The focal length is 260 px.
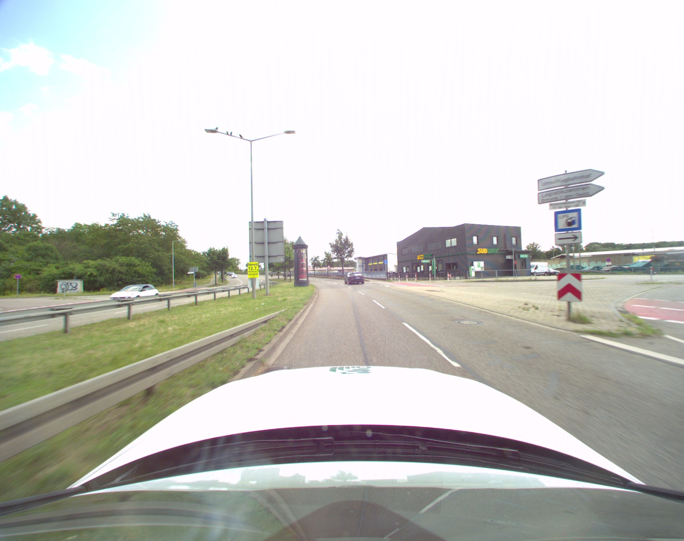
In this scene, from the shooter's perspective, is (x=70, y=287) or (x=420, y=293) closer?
(x=420, y=293)

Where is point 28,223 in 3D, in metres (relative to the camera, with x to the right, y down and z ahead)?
(-84.44, -12.01, 67.87)

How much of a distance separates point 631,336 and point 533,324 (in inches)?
67.5

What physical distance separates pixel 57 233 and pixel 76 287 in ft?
150

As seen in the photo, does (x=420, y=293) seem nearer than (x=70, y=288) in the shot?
Yes

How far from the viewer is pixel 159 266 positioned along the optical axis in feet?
160

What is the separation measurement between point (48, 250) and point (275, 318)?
5773 cm

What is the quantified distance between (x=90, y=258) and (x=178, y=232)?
15.5 m

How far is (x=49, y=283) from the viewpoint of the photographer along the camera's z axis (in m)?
37.1

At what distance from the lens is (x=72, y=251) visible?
167 ft

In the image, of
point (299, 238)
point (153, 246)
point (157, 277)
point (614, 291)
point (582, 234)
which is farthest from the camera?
point (157, 277)

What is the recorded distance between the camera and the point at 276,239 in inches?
735

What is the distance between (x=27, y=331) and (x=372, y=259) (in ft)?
213

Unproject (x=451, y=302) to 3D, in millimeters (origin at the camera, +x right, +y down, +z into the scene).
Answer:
(4555, 1460, 11177)

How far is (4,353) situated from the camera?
534cm

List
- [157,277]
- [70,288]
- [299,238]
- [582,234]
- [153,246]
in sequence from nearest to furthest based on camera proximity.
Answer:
[582,234] → [299,238] → [70,288] → [153,246] → [157,277]

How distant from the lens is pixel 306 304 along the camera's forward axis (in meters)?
11.4

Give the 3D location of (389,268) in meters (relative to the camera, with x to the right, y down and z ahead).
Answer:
(10.60, -0.17, 63.04)

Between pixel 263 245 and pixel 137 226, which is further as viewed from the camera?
pixel 137 226

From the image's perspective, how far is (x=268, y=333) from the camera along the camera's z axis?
19.4 feet

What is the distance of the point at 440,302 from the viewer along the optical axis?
37.5 feet

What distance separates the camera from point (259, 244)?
18.6 meters

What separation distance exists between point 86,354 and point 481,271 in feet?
123
